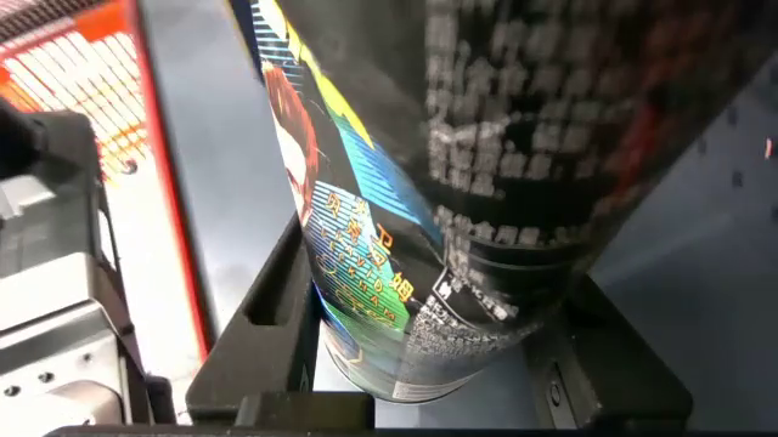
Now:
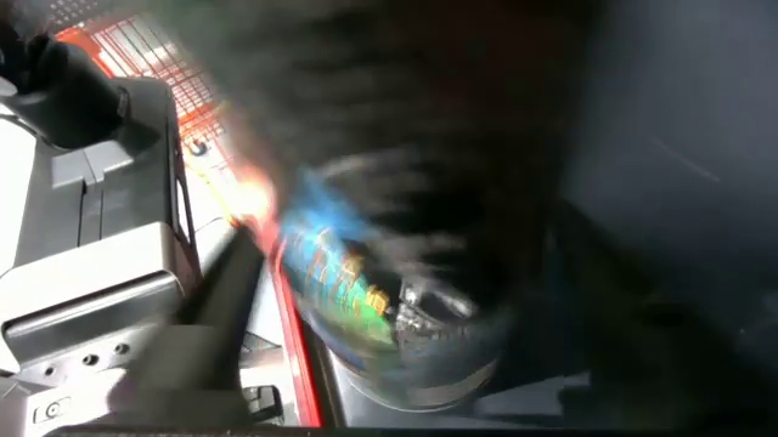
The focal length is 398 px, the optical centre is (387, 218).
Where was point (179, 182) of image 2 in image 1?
[102, 212]
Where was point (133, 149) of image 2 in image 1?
[52, 183]
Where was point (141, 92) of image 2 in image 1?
[60, 126]
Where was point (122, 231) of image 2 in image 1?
[43, 262]
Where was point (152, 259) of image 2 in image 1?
[77, 288]
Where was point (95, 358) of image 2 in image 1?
[17, 389]
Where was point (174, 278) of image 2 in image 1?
[99, 306]
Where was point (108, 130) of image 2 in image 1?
[24, 165]
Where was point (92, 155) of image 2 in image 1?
[9, 191]
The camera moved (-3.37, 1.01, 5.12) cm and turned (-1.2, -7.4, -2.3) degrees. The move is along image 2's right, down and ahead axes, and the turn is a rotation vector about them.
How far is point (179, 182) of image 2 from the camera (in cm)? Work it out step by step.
Same point in image 1: (102, 212)
Lens distortion: small
Without the rotation = (102, 212) rotated by (1.2, 7.4, 2.3) degrees = (174, 195)
Parallax in y = 195 - 182 = 13 px
Pixels from centre = 195 - 218 = -23 px
Depth = (focal length · move down - pixels from centre · move ahead) / parallax = (398 · 1.01 - (-23) · 5.12) / 13 = (401.98 - (-117.76)) / 13 = 519.74 / 13 = 40.0 cm
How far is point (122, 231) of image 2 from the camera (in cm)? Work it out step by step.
Same point in image 1: (43, 262)
Lens distortion: small
Without the rotation = (43, 262) rotated by (1.2, 7.4, 2.3) degrees = (124, 238)
Parallax in y = 238 - 231 = 7 px, too small to triangulate
Estimated depth ≈ 34.9 cm
